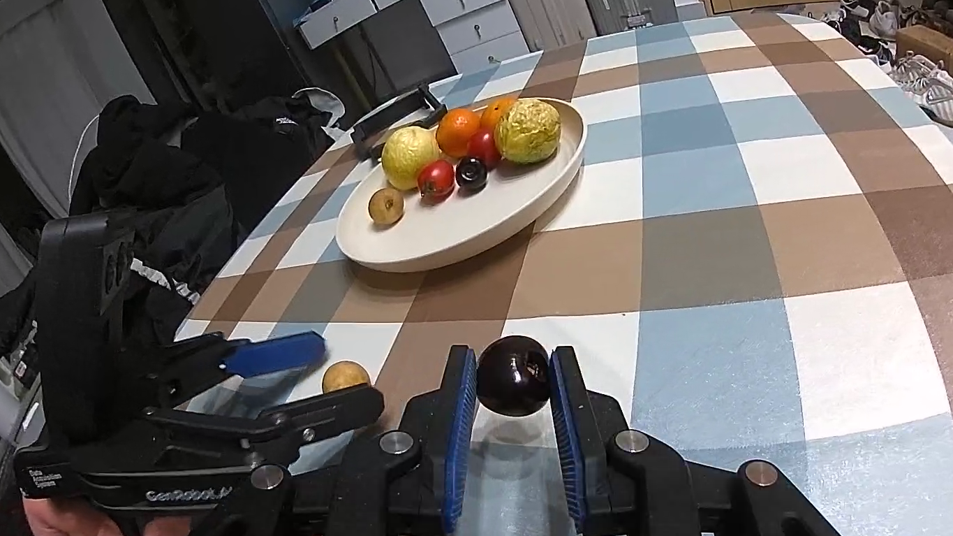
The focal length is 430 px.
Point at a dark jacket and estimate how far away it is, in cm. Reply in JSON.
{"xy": [163, 193], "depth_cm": 59.6}
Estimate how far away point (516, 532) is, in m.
0.13
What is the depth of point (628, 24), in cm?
148.2
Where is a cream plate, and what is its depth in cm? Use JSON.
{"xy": [540, 200], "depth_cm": 22.9}
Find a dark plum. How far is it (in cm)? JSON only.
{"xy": [513, 384], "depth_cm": 11.7}
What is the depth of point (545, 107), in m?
0.28
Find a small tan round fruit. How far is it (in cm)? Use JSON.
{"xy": [345, 377], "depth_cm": 19.0}
